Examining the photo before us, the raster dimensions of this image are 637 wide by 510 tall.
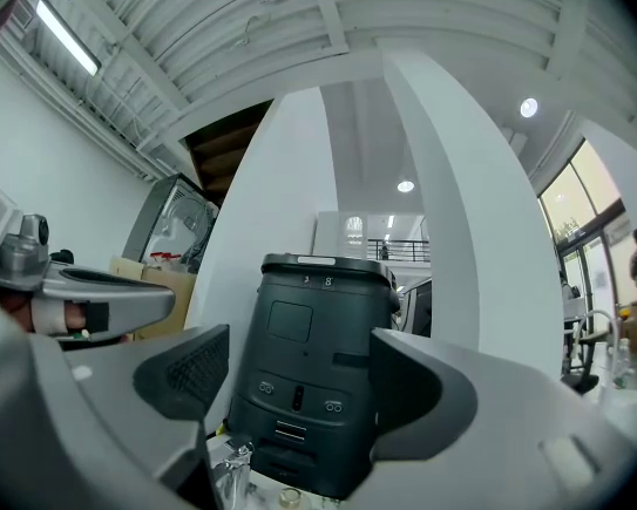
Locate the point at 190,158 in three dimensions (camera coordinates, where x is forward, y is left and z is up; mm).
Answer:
(1736, 1604, 1223)

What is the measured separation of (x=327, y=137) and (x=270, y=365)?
288.8 centimetres

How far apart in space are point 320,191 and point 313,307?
176.1 cm

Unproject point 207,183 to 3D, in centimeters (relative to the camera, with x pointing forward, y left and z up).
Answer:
(195.9, 145.1, 93.9)

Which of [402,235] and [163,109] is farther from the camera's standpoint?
[402,235]

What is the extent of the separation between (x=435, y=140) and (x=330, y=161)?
245.9 centimetres

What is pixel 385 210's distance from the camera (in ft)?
19.34

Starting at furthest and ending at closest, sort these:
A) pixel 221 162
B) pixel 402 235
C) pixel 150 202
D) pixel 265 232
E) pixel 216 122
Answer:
1. pixel 402 235
2. pixel 221 162
3. pixel 216 122
4. pixel 150 202
5. pixel 265 232

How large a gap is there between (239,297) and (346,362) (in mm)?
568

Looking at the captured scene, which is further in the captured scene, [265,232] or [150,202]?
[150,202]

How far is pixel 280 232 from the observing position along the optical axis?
1.18 meters

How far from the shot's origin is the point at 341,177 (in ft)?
17.28

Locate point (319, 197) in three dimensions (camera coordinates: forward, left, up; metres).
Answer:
(2.028, -0.021, 0.674)

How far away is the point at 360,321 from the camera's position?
560 mm

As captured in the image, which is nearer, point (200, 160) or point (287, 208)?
point (287, 208)

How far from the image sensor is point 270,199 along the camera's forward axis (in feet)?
3.36

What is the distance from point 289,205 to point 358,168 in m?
4.45

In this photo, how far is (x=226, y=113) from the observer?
47.49 inches

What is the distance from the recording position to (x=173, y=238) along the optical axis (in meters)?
1.15

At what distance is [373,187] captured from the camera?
5.32m

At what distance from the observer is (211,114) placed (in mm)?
1200

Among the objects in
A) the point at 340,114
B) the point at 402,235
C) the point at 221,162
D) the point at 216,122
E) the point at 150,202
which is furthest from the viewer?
the point at 402,235

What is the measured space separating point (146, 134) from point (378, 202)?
6079 millimetres
